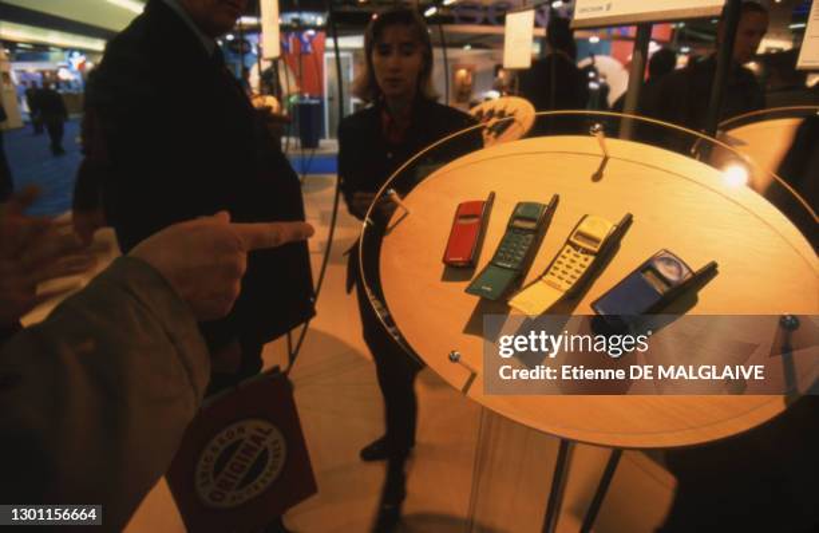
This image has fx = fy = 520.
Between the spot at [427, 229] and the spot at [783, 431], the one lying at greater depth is the spot at [783, 431].
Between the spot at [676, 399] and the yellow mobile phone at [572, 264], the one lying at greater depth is the yellow mobile phone at [572, 264].
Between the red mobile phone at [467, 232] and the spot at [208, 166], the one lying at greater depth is the spot at [208, 166].
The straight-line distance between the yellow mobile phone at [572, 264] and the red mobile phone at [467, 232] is 13.2 centimetres.
